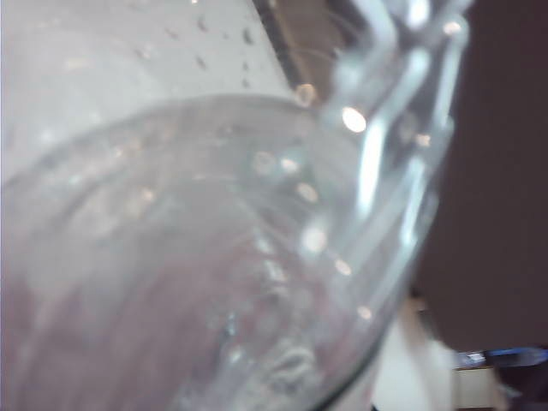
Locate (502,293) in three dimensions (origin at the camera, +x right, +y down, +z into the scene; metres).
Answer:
(0.305, 0.122, 0.535)

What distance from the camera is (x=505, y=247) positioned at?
0.50 metres

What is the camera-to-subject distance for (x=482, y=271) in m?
0.54

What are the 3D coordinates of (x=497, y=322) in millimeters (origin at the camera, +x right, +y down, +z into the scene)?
(313, 169, 561)

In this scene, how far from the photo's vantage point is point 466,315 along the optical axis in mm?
591

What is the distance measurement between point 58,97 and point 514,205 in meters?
0.50

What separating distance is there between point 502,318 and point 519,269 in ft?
0.30

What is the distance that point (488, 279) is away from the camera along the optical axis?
0.54 meters

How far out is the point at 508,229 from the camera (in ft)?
1.61

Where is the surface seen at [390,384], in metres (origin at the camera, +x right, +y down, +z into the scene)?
(0.135, 0.218, 0.472)

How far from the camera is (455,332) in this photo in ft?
2.03

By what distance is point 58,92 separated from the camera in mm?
336

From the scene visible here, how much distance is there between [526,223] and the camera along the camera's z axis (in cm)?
47.4

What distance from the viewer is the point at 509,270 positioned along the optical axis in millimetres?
514
